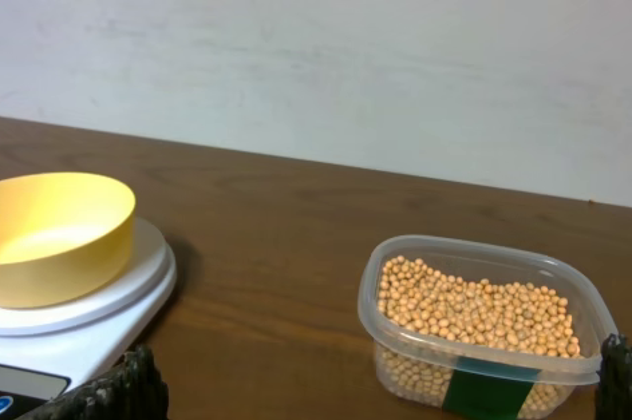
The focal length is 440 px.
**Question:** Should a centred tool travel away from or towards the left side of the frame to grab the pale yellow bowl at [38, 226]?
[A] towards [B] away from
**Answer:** [A]

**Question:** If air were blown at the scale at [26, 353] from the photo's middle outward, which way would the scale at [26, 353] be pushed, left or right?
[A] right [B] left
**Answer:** [B]

